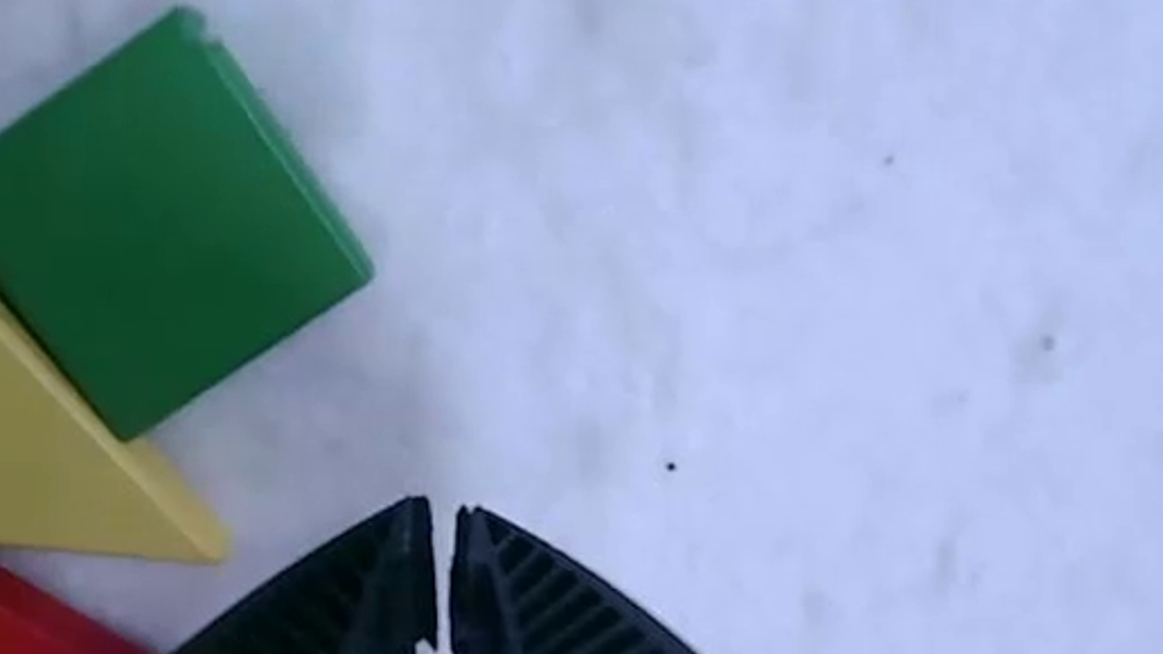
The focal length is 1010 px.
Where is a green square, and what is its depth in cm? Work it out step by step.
Pixel: (152, 222)
Edges: (54, 95), (245, 363)
Apparent size = sqrt((245 - 54)**2 + (363 - 95)**2) = 329 px
Actual size ~ 3.5 cm
Distance = focal length * actual size / apparent size = 1010 * 3.5 / 329 = 10.7 cm
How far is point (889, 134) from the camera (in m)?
0.124
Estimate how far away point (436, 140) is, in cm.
12.1
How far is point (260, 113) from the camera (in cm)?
11.3
